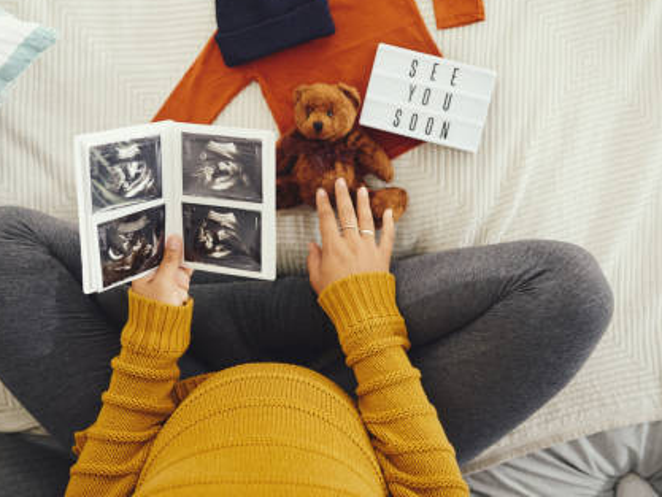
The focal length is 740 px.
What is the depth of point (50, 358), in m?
0.961
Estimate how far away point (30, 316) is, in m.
0.961
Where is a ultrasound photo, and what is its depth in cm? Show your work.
Position in the image: (130, 245)
Edge pixels: (102, 286), (164, 207)
Apparent span = sqrt((164 - 102)**2 + (286 - 207)**2) = 100 px
Real span ~ 13.0 cm
Depth = focal length * real span / apparent span = 740 * 13.0 / 100 = 96.2 cm
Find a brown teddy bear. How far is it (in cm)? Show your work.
Position in the image: (332, 151)
Edge pixels: (294, 89), (380, 221)
Apparent span = sqrt((380 - 294)**2 + (221 - 89)**2) = 158 px
Real span ~ 22.8 cm
Depth = focal length * real span / apparent span = 740 * 22.8 / 158 = 106.8 cm
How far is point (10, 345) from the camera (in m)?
0.951
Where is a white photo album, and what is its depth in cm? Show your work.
Position in the image: (175, 200)
Edge pixels: (78, 205), (273, 196)
Apparent span = sqrt((273 - 78)**2 + (205 - 196)**2) = 195 px
Real span ~ 25.4 cm
Depth = focal length * real span / apparent span = 740 * 25.4 / 195 = 96.4 cm
